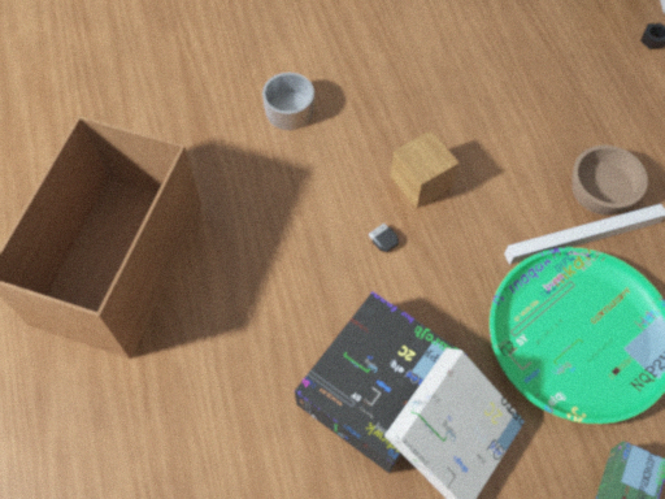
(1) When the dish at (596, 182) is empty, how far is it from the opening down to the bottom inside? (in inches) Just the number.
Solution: 0.8
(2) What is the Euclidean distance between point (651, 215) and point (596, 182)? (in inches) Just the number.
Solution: 2.4
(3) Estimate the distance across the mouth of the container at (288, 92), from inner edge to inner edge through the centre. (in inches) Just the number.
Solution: 1.9
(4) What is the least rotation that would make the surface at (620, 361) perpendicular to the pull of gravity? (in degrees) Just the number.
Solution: 0
